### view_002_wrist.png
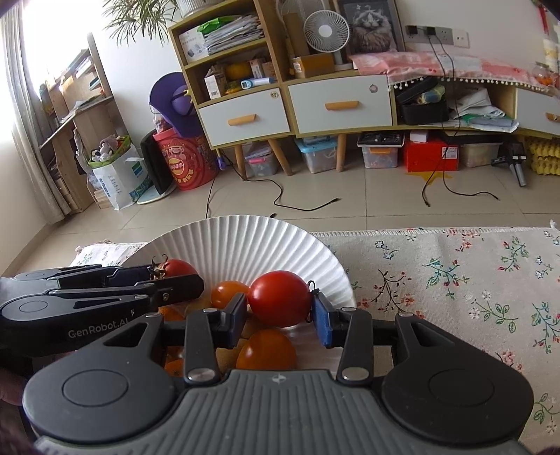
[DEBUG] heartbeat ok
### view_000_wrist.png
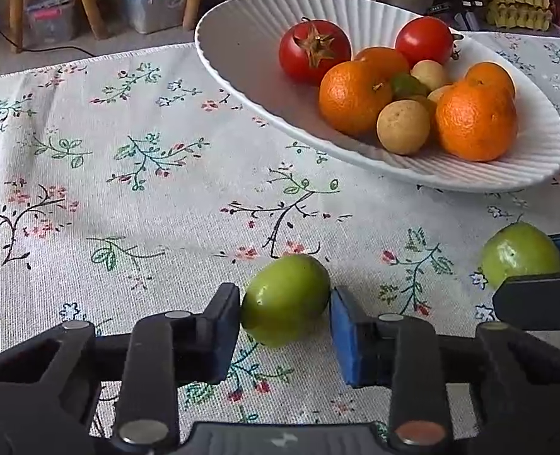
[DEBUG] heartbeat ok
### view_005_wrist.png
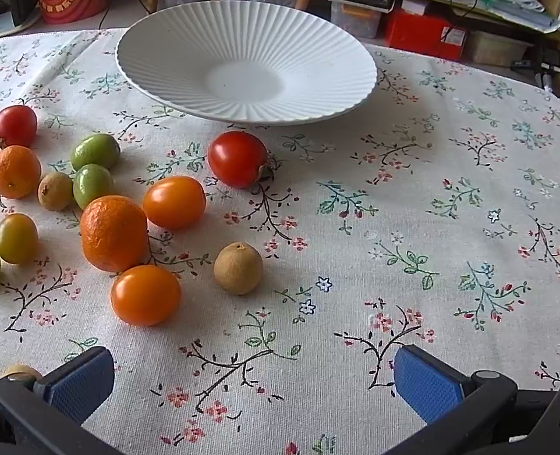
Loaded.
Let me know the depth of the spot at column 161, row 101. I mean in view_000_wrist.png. 27.0 centimetres
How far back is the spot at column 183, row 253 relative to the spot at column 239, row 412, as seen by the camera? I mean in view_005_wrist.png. 5.5 centimetres
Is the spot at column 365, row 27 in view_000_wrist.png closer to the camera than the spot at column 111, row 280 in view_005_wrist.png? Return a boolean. false
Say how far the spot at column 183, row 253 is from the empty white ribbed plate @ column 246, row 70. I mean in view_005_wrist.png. 19.5 centimetres
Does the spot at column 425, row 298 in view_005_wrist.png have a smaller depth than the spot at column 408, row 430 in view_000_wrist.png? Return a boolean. false
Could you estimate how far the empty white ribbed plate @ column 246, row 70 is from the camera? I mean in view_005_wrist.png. 36.2 centimetres
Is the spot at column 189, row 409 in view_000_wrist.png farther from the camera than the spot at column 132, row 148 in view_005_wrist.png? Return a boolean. false
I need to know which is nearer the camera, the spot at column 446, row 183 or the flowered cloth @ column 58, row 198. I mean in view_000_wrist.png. the spot at column 446, row 183
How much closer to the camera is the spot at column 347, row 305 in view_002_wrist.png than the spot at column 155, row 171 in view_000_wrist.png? 7.7 centimetres
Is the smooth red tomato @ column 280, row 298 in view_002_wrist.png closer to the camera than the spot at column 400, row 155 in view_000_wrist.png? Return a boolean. true
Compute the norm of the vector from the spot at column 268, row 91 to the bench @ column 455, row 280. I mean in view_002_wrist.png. 89.8 centimetres
